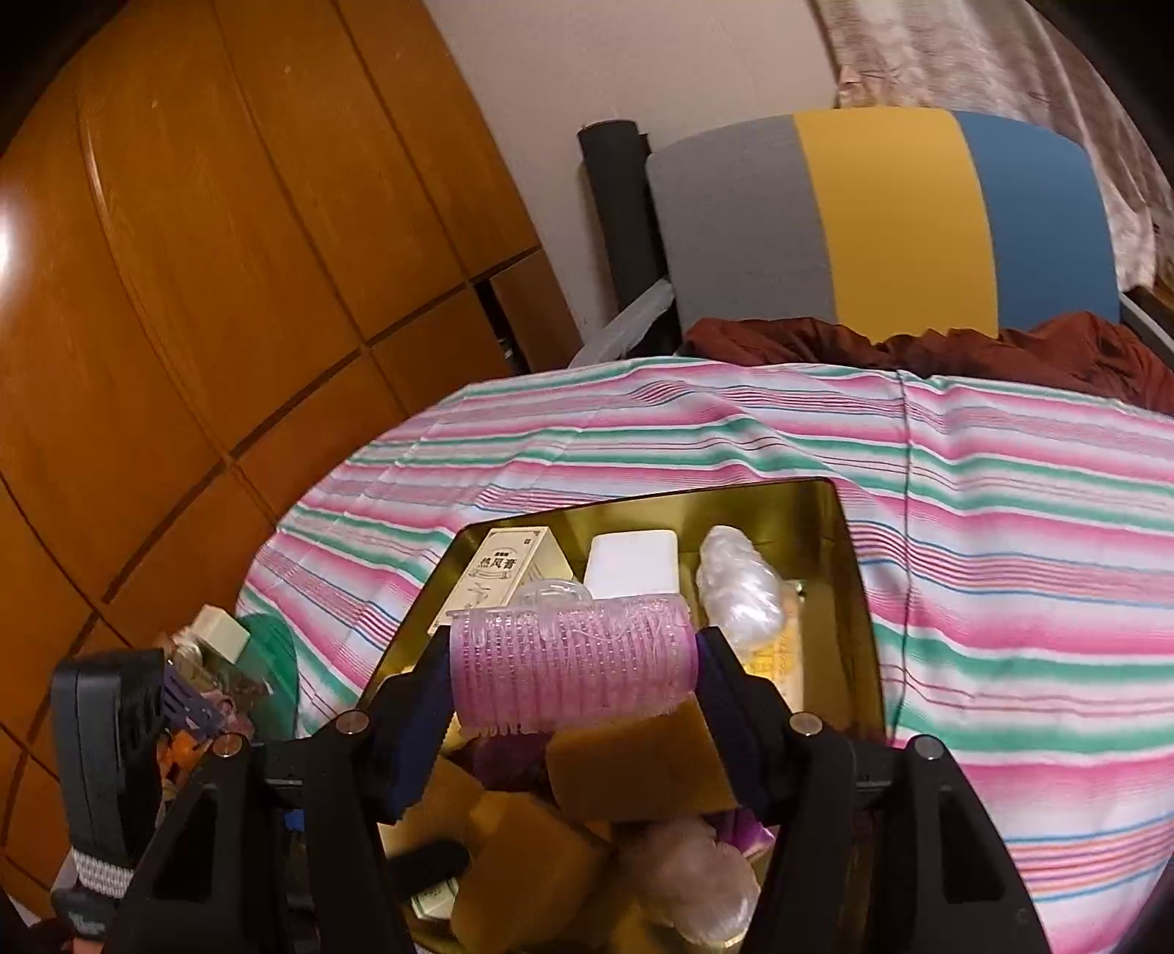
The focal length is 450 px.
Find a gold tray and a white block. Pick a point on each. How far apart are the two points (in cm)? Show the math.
Gold tray: at (792, 521), depth ≈ 26.2 cm
White block: at (637, 561), depth ≈ 27.3 cm
Gap across the image ≈ 10.2 cm
Depth gap = 27.3 − 26.2 = 1.1 cm
Distance = √(gap across the image² + depth gap²) = √(10.2² + 1.1²) = 10.3 cm
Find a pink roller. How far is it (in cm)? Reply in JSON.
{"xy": [569, 664], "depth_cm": 10.8}
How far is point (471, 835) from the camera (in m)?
0.137
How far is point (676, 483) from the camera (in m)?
0.371
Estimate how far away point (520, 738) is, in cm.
19.3
